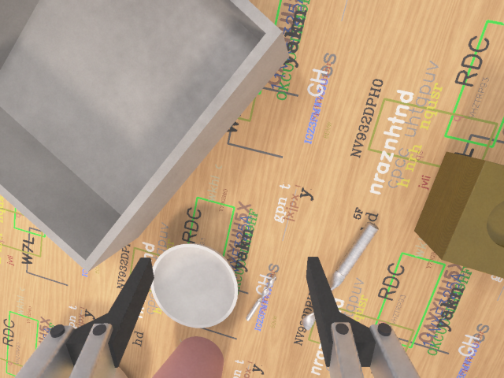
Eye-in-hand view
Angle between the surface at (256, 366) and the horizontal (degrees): 0
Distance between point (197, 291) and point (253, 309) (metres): 0.059
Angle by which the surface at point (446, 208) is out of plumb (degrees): 0
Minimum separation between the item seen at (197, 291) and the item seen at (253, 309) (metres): 0.026
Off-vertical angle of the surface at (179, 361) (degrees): 8
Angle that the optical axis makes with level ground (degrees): 75
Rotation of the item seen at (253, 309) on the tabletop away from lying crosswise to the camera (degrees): 61
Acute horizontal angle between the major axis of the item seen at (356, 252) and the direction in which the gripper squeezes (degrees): 62
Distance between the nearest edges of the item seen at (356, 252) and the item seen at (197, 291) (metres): 0.069
